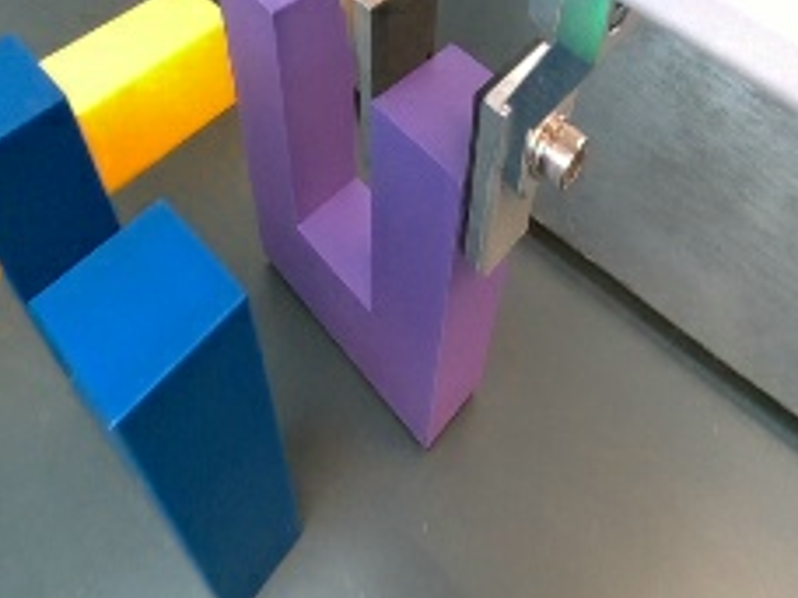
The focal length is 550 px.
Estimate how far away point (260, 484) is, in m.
0.147
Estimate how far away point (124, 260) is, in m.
0.110
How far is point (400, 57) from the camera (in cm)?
15.6
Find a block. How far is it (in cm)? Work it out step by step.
Location: (152, 330)
Edge pixels: (127, 456), (261, 368)
Size in the image = √((261 − 127)² + (456 − 368)²) = 160 px
Actual size ≈ 3.1 cm
Distance from the camera = focal length × actual size / size in the image = 550 × 3.1 / 160 = 10.7 cm
